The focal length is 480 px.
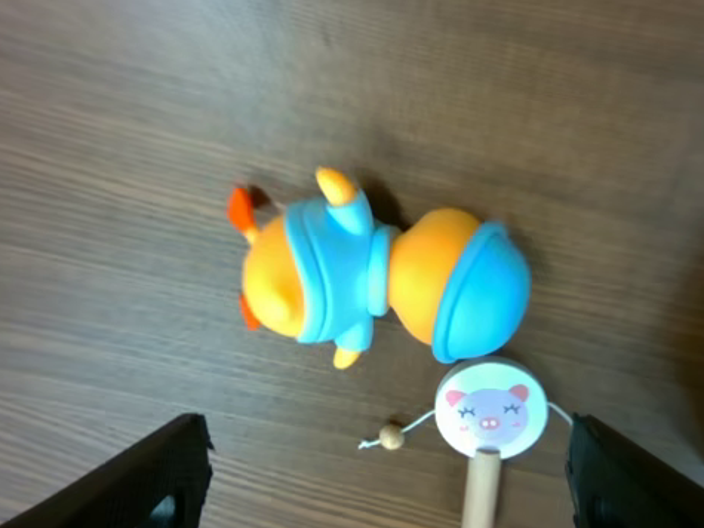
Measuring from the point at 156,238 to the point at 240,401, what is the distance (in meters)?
0.09

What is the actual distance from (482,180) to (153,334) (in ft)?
0.56

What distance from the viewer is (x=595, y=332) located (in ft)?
0.66

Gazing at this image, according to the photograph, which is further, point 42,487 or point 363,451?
point 42,487

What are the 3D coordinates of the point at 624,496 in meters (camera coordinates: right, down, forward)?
(0.042, 0.035, 0.069)

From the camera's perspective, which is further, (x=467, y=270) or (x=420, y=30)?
(x=420, y=30)

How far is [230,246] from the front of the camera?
21.9 centimetres

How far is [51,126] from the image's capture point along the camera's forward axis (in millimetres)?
216

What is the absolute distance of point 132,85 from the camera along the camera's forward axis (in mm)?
204

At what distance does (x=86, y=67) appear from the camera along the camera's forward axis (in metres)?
0.20

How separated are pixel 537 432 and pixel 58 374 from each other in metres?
0.24

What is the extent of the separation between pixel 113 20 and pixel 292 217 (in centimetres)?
11.1

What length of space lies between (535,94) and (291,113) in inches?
3.77

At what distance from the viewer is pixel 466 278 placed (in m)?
0.15

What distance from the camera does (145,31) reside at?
196mm

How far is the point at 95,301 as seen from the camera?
0.789 feet

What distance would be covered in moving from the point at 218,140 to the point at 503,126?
0.12 m

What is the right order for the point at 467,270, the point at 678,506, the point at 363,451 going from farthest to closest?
1. the point at 363,451
2. the point at 467,270
3. the point at 678,506

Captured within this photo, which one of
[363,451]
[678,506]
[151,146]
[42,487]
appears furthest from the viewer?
[42,487]

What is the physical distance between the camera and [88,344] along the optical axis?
0.25m

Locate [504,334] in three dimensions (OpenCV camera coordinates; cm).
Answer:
(5.5, 2.5, 16.8)

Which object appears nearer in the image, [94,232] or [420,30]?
[420,30]

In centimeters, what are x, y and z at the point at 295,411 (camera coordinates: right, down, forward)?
(-2.8, 7.3, 24.2)
